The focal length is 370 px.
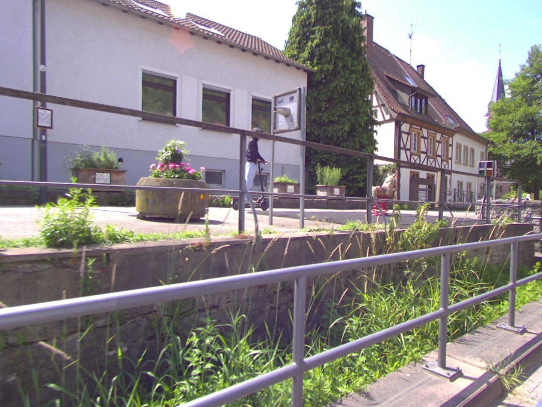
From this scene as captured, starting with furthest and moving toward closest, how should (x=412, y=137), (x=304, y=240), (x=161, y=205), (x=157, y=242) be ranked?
(x=412, y=137) > (x=161, y=205) > (x=304, y=240) > (x=157, y=242)

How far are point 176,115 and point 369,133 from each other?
19.2 metres

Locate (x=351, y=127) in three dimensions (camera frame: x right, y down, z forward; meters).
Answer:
(4.23, -3.83, 19.84)

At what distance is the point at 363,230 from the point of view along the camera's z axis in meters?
4.72

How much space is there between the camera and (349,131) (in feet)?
65.4

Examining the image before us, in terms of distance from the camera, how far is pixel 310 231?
416 cm

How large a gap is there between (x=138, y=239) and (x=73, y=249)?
57 centimetres

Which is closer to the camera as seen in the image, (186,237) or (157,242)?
(157,242)

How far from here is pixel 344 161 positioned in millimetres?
19545

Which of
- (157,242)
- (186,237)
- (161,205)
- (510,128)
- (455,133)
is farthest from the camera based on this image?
(510,128)

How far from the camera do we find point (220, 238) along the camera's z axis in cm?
321

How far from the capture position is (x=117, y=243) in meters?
2.82

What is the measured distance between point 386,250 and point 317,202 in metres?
8.07

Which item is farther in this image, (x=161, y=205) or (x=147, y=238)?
(x=161, y=205)

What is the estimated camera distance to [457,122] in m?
28.5

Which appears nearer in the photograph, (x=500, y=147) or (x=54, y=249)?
(x=54, y=249)

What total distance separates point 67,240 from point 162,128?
12.2 meters

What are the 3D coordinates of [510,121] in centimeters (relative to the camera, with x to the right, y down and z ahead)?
(2173, -717, 3475)

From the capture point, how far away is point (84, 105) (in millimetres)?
2543

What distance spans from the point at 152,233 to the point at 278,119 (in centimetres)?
260

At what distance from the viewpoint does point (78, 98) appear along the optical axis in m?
2.52

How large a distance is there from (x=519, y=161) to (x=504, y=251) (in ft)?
125

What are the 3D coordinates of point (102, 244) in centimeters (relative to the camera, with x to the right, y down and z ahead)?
(-121, 28, 265)
